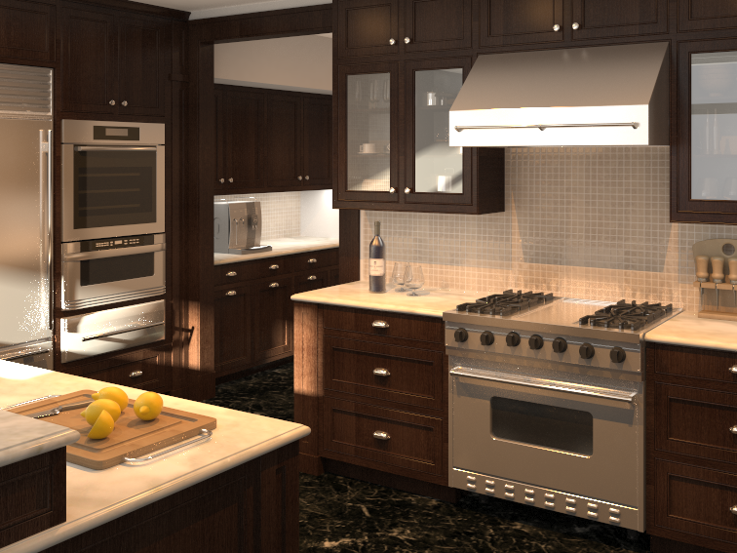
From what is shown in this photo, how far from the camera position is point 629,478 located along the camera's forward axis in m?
3.63

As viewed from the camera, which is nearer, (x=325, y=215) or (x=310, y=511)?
(x=310, y=511)

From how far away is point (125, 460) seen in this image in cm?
210

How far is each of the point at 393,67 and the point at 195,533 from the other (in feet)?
9.47

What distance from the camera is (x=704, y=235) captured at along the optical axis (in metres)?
3.92

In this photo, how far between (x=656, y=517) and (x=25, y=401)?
96.5 inches

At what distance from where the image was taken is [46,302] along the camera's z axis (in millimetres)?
4988

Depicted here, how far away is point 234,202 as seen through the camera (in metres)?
6.54

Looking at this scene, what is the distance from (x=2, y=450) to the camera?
5.43 feet

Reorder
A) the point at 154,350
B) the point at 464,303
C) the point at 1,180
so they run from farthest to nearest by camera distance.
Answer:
the point at 154,350 > the point at 1,180 > the point at 464,303

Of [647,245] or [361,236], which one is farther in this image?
[361,236]

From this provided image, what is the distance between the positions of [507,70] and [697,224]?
113cm

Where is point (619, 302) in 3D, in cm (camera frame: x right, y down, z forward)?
(118, 12, 405)

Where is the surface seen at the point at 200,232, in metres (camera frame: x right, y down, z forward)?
(-1.11, -0.30, 5.77)

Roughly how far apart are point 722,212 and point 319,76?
3911 mm

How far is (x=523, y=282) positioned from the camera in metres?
4.47

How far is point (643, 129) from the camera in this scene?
342 centimetres

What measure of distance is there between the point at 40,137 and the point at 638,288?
10.9ft

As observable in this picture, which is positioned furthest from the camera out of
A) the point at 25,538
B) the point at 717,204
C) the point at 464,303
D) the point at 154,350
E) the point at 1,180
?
the point at 154,350

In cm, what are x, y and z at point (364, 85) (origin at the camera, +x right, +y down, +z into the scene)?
(-3, -102, 454)

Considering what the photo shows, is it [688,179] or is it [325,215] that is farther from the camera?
[325,215]

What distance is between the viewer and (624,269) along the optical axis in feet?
13.6

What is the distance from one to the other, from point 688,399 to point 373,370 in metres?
1.52
